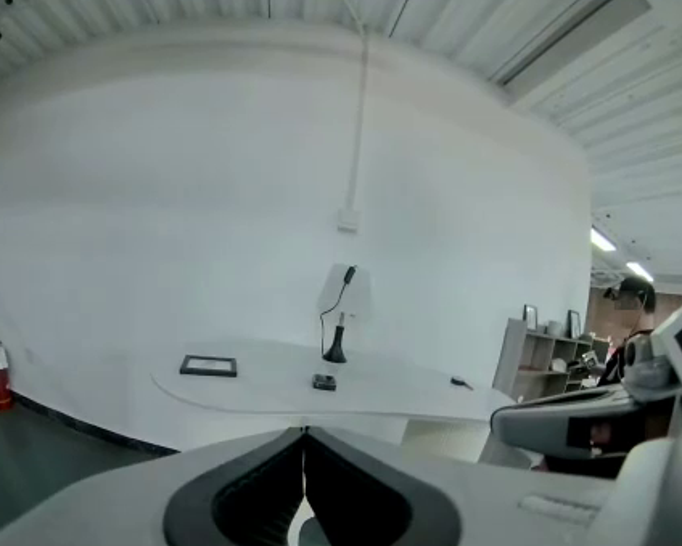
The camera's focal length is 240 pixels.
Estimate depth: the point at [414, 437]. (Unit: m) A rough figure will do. 0.73
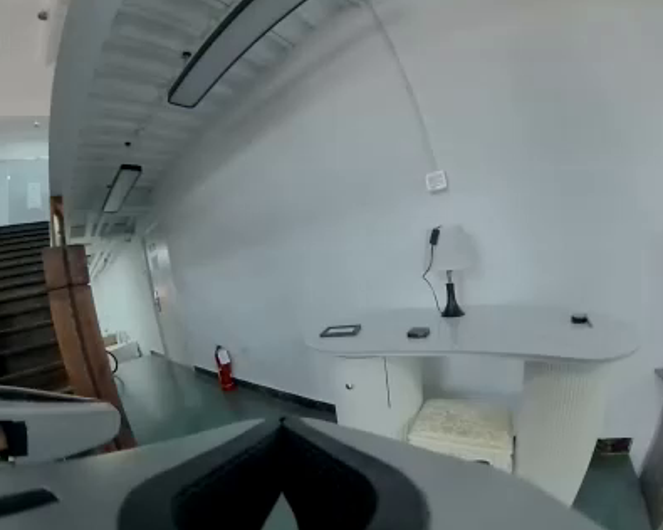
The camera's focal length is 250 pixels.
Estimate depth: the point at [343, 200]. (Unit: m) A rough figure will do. 1.47
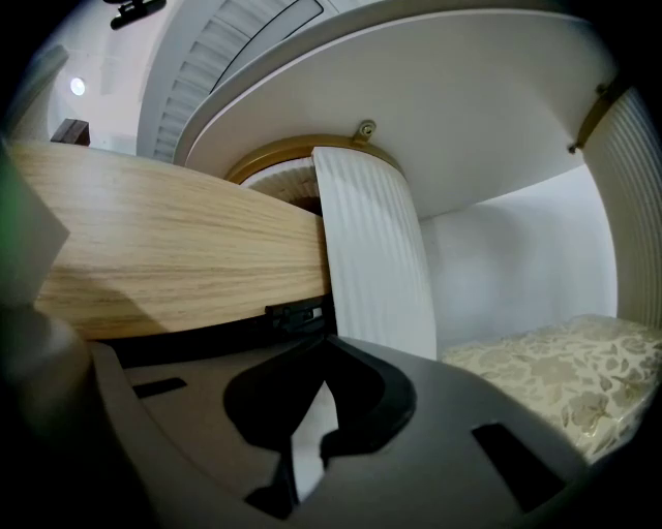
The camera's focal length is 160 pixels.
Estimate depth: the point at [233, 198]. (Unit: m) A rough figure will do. 0.09
